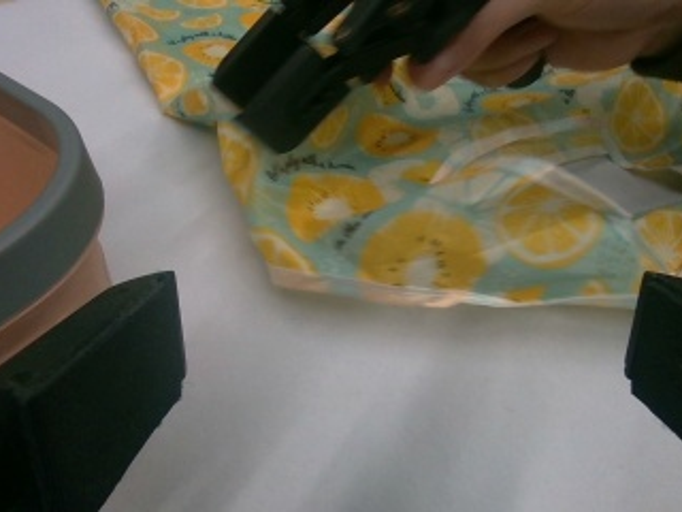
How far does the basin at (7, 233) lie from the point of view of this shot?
86 mm.
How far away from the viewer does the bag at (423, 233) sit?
215 mm.
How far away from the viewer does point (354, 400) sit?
170 mm.
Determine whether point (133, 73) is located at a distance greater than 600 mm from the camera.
No.
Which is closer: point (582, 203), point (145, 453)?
Point (145, 453).
